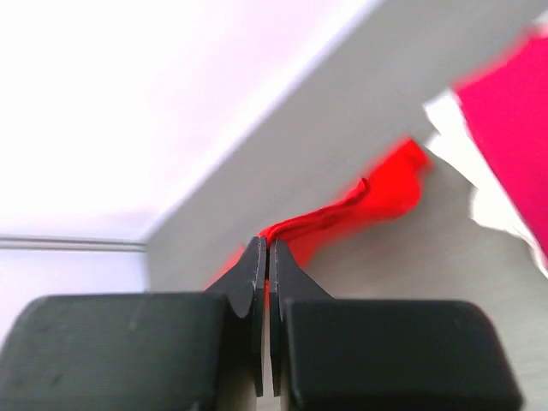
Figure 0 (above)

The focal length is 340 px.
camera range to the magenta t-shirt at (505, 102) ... 11.3 inches
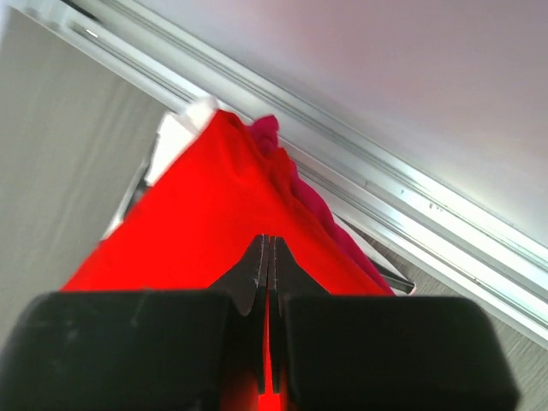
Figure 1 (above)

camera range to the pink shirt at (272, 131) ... 9.3 inches
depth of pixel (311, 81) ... 11.9 inches
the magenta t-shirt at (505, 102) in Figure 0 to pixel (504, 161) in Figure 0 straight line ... 2.1 inches
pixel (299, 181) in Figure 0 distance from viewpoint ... 21.4 inches
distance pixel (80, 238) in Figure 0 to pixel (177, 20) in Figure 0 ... 27.3 inches
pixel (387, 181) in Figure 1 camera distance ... 12.0 inches
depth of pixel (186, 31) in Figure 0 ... 18.2 inches
